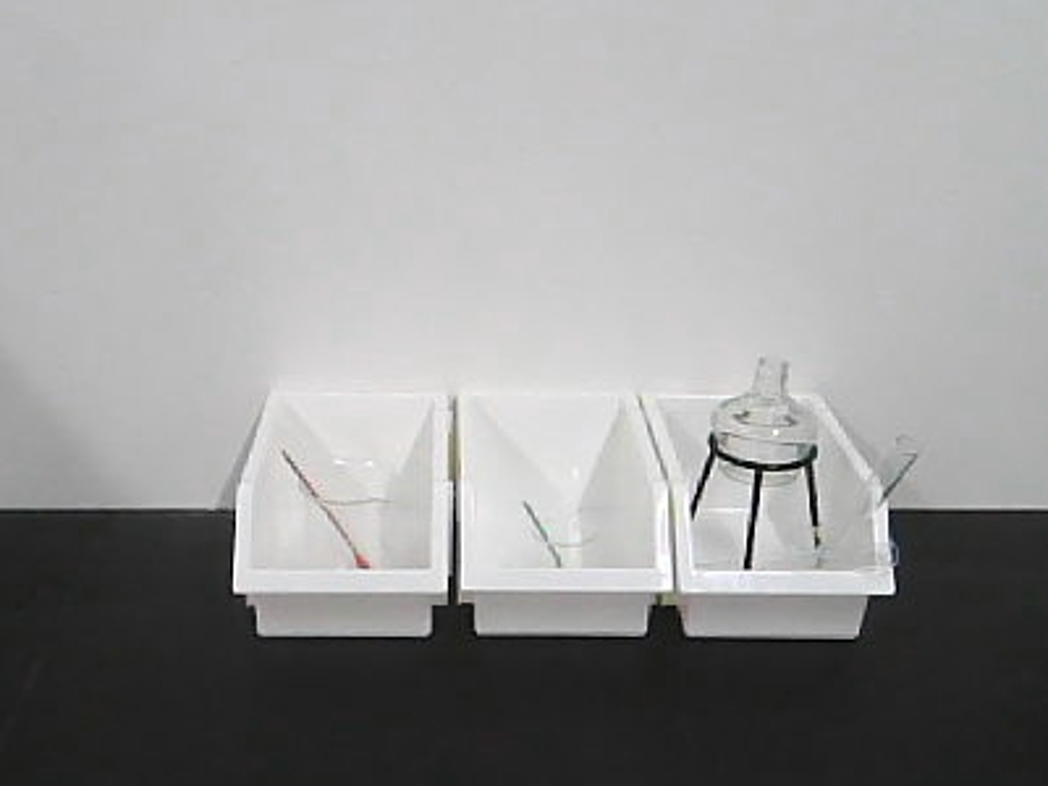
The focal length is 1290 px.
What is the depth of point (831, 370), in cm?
109.8
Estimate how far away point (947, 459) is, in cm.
114.3
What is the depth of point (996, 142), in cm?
103.2
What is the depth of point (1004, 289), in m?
1.080
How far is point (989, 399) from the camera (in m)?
1.120
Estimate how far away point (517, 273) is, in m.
1.068
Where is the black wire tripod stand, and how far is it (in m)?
(805, 462), 1.045 m
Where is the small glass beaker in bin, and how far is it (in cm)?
(355, 483), 111.4 cm
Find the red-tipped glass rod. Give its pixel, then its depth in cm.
(357, 554), 106.3 cm
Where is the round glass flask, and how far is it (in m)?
(766, 438), 0.967 m
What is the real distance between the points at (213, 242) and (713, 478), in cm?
46.6
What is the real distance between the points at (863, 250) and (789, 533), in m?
0.244
